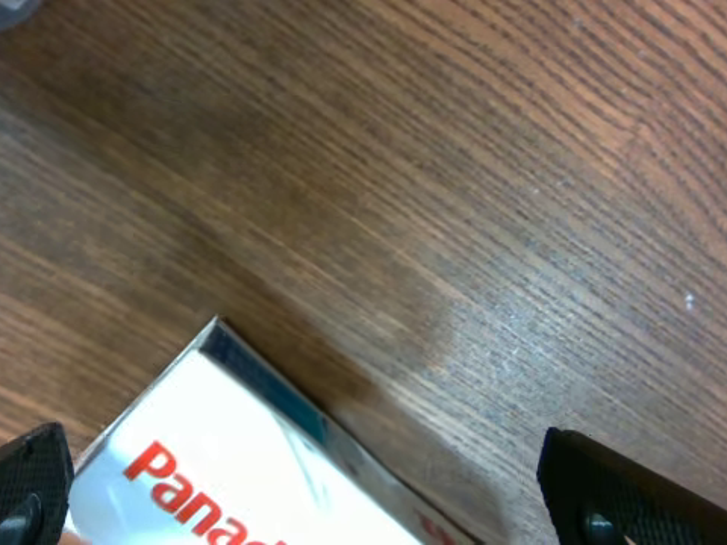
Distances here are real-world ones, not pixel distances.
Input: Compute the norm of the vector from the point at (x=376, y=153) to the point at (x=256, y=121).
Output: 2.8 cm
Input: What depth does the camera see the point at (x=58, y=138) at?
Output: 10.0 cm
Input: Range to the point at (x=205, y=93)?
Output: 10.3 cm
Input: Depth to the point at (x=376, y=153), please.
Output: 11.2 cm
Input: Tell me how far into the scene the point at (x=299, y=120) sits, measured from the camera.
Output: 10.7 cm
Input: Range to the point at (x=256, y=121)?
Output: 10.6 cm
